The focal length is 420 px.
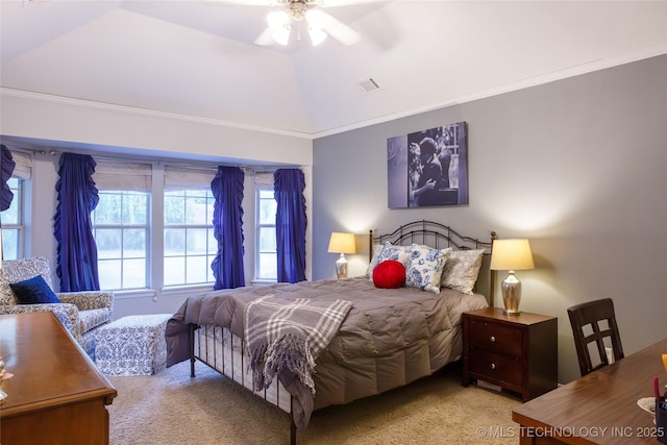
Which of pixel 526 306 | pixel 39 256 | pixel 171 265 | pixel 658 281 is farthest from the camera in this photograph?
pixel 171 265

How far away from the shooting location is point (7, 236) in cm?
422

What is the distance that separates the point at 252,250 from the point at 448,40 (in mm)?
3702

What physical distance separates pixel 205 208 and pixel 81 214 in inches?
58.9

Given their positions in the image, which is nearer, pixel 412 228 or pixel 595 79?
pixel 595 79

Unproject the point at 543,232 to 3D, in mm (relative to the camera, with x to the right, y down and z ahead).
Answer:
(1722, 85, 3408)

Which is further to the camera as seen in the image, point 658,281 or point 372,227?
point 372,227

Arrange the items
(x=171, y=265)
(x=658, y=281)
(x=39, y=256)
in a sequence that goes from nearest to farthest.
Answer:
(x=658, y=281) < (x=39, y=256) < (x=171, y=265)

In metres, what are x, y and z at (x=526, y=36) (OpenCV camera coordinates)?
(1.48, -1.42, 3.19)

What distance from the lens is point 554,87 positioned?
11.0 ft

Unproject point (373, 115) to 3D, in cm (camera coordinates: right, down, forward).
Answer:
(46, -124, 479)

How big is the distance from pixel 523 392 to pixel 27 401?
2937 mm

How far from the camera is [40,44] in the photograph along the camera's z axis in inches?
138

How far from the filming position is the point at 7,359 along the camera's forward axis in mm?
1400

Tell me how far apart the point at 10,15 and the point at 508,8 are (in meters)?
3.35

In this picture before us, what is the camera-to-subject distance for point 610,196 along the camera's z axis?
305 cm

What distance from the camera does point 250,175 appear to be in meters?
5.79

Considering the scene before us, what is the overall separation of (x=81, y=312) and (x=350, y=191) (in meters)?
3.11

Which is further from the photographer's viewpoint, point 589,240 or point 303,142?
point 303,142

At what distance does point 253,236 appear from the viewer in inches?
230

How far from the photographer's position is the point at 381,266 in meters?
3.78

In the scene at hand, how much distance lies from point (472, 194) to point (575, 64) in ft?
4.32

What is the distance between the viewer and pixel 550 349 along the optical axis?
3123mm
